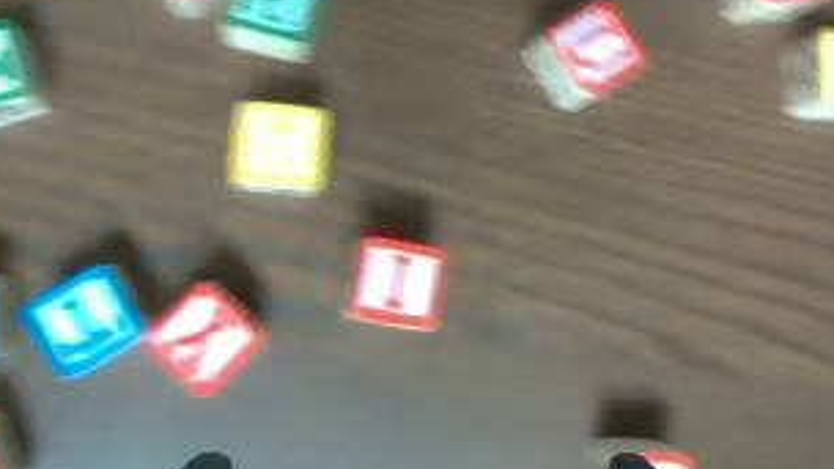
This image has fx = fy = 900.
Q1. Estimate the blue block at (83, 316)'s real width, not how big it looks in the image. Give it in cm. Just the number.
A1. 3.5

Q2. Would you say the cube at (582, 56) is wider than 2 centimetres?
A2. Yes.

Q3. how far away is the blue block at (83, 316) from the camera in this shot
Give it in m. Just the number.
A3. 0.311

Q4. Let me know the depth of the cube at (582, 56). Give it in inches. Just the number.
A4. 13.7

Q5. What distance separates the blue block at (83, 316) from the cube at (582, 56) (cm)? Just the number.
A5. 20.9

